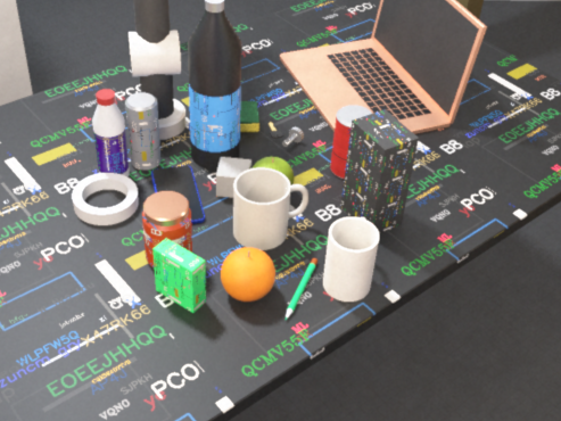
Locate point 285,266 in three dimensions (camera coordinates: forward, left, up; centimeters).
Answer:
(125.8, -0.7, -8.8)

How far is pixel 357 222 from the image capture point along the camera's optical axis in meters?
1.195

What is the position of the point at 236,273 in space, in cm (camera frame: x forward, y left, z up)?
(115.5, 6.4, -9.1)

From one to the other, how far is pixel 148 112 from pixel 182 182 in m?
0.137

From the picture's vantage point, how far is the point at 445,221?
135.7 centimetres

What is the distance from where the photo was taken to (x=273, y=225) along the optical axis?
1.255 metres

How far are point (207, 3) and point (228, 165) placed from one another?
27.4 cm

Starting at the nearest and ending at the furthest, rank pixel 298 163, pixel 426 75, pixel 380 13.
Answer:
pixel 298 163
pixel 426 75
pixel 380 13

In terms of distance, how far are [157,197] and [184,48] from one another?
62.9cm

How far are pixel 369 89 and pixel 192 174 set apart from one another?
44.3 cm

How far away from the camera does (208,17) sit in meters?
1.261

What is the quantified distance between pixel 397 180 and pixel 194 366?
43.0cm

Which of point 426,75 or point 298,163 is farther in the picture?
point 426,75

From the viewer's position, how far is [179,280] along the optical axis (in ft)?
3.783

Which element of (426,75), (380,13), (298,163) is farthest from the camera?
(380,13)

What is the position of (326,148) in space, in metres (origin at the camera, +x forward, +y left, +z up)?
(1.492, -0.085, 0.116)

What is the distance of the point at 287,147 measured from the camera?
1489mm

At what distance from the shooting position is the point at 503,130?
5.135ft

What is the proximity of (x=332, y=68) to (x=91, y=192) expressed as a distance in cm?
59.9

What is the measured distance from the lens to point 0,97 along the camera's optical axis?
2.583 metres

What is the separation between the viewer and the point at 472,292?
2.323 metres
